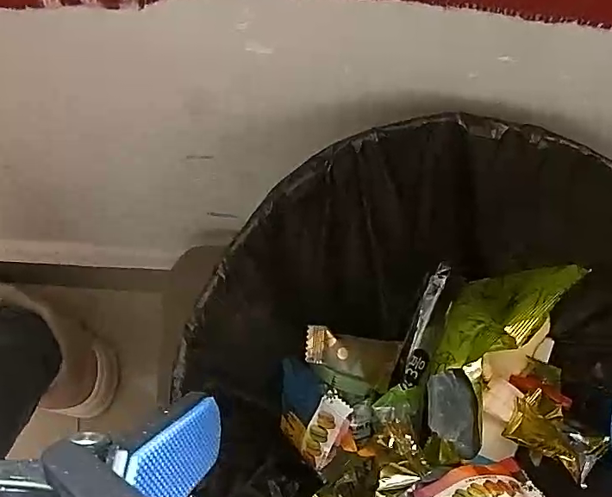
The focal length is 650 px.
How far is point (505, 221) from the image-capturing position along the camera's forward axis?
0.367 metres

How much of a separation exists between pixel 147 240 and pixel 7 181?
14.8 cm

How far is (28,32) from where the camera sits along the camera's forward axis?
285mm

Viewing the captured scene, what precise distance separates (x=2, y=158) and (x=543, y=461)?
421 millimetres

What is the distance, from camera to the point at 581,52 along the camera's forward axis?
0.273 m

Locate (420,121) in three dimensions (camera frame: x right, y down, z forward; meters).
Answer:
(0.055, -0.062, 0.306)

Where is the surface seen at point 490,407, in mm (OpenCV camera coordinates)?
(107, 94, 358)

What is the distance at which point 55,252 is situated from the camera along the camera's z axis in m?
0.620

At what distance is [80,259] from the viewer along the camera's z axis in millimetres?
639

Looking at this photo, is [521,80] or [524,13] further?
[521,80]

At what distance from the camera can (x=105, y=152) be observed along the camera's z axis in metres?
0.409

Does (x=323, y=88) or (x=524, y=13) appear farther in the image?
(x=323, y=88)

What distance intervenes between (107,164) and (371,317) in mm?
205

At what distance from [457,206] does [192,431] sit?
0.266m

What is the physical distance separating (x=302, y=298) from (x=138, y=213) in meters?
0.211

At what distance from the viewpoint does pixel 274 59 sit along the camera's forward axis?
306 mm

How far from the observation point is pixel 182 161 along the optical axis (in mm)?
419

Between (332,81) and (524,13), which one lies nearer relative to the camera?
(524,13)

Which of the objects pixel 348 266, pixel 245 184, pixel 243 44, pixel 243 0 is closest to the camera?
pixel 243 0

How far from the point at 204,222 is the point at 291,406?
0.198m

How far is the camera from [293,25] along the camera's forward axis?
0.278 m

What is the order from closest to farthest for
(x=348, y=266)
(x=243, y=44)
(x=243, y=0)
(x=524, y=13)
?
(x=524, y=13) < (x=243, y=0) < (x=243, y=44) < (x=348, y=266)

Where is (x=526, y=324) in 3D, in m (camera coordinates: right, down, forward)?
(0.115, 0.040, 0.322)
